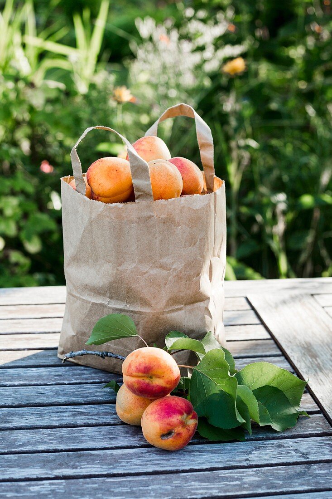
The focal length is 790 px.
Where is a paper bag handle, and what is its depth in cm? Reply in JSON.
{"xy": [201, 138], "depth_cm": 74.7}
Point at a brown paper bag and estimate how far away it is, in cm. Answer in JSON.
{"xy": [143, 257], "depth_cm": 68.4}
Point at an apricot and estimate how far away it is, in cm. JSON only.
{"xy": [150, 373], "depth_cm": 62.4}
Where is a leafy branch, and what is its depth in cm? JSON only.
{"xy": [217, 384], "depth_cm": 63.4}
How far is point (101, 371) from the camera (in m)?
0.74
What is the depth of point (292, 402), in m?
0.66
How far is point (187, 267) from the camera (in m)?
0.69
